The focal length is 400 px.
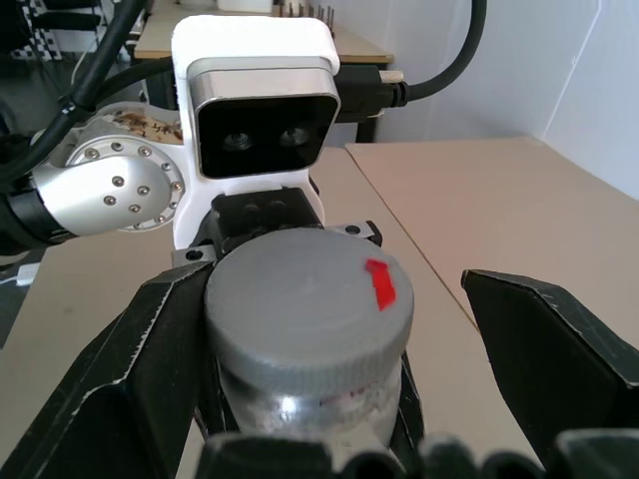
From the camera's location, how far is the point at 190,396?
0.239ft

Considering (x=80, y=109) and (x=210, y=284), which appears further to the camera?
(x=80, y=109)

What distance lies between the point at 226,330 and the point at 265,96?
6.1cm

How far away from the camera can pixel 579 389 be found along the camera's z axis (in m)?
0.06

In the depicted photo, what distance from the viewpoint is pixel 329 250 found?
101 mm

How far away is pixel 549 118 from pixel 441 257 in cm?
55.7

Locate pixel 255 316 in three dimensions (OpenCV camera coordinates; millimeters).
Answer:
(-12, 16, 82)

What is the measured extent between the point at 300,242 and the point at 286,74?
0.05 m

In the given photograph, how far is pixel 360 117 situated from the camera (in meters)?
0.15

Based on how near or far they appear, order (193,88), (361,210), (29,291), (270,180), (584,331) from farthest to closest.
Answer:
(361,210) > (29,291) > (270,180) > (193,88) > (584,331)

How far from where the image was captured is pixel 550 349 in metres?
0.07

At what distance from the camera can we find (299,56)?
0.361 feet

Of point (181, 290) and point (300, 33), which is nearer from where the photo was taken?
point (181, 290)

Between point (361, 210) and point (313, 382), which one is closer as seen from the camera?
point (313, 382)

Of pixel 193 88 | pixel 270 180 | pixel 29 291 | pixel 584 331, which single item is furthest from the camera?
pixel 29 291

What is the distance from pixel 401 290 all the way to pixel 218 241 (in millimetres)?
69

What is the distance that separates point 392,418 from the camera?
92mm

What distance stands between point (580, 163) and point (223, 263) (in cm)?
87.3

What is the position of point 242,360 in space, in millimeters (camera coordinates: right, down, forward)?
(-14, 24, 77)

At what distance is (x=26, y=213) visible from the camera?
0.19 m

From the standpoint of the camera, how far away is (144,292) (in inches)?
2.82

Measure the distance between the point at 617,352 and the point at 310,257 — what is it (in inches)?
2.47

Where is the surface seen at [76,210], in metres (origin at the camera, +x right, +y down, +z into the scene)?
(-0.116, -0.014, 0.191)
